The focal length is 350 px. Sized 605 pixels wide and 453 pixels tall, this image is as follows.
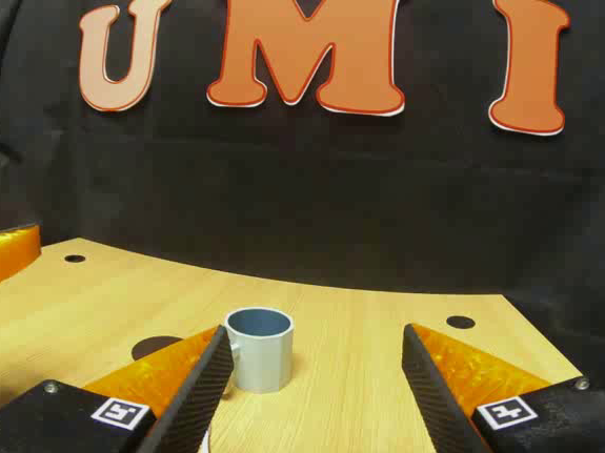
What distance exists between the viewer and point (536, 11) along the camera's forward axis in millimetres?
358

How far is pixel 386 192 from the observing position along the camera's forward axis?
587 mm

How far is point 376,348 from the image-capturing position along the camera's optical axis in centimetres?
46.6

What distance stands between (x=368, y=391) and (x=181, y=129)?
0.611 m

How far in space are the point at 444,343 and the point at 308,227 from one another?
1.749ft

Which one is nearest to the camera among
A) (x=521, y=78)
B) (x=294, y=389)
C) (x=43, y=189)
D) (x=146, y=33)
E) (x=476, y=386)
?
(x=476, y=386)

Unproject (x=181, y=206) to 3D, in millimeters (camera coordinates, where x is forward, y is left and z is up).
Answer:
(701, 264, 44)

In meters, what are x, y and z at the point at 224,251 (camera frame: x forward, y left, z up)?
(0.724, 0.170, -0.065)

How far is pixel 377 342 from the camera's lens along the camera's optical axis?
1.587 ft

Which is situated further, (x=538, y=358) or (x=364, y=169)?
(x=364, y=169)

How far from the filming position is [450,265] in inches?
24.54

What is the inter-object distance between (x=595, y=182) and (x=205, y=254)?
837 millimetres

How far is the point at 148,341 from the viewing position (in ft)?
1.397

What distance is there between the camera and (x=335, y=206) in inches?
24.48

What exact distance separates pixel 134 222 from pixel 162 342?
43.1 cm

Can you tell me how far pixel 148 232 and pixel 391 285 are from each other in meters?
0.570

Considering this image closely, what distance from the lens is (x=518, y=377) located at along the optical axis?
89mm

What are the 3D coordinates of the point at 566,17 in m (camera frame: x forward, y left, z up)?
(0.342, -0.474, 0.402)

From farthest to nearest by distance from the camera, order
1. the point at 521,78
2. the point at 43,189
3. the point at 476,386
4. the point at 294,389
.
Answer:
1. the point at 43,189
2. the point at 521,78
3. the point at 294,389
4. the point at 476,386

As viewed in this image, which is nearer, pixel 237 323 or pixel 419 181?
pixel 237 323

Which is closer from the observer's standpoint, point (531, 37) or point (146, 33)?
point (531, 37)

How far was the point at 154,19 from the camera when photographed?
52.5cm

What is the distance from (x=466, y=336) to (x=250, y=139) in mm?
549
